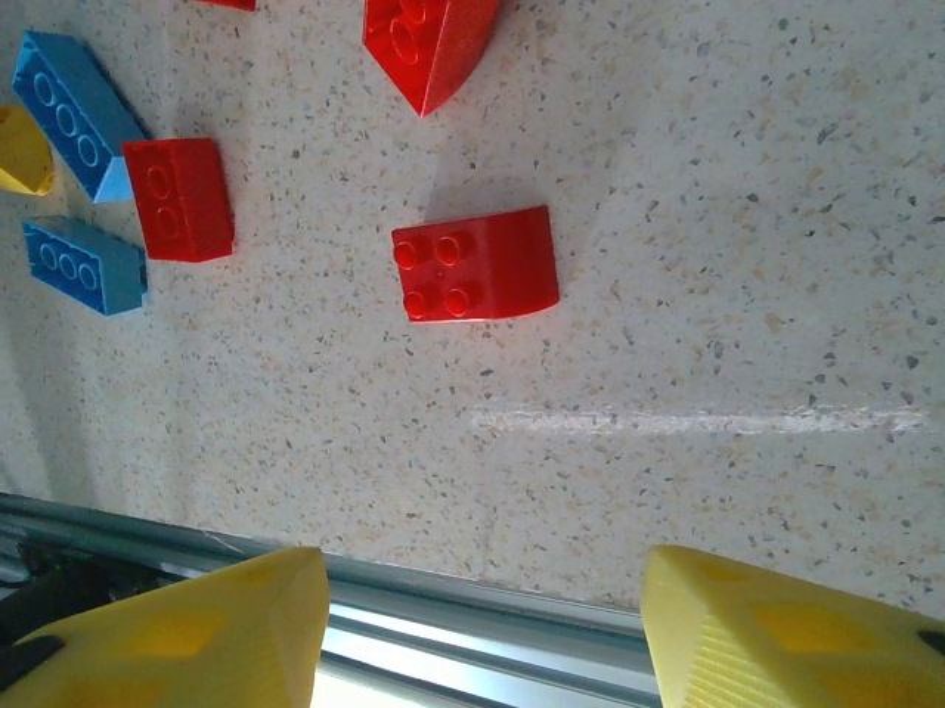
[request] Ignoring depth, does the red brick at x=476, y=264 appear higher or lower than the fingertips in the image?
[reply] Higher.
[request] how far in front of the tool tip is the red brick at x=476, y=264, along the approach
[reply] ~0.103 m.
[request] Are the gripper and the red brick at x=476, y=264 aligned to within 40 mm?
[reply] Yes.
